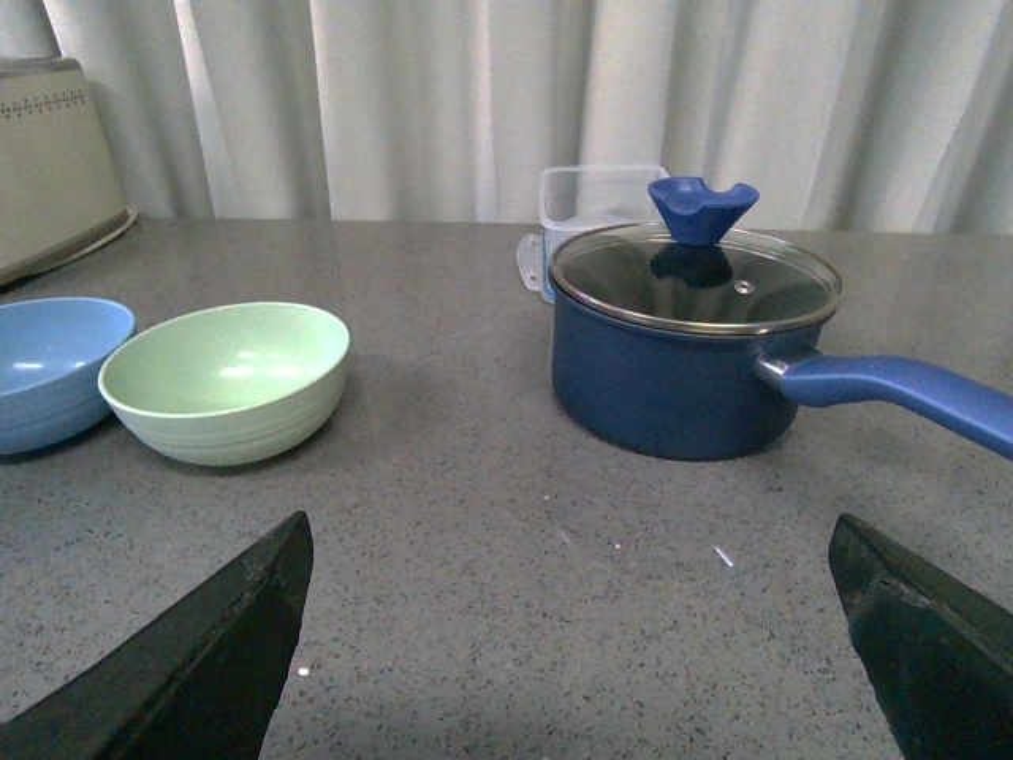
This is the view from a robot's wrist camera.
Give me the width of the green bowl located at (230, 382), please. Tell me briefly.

118 millimetres

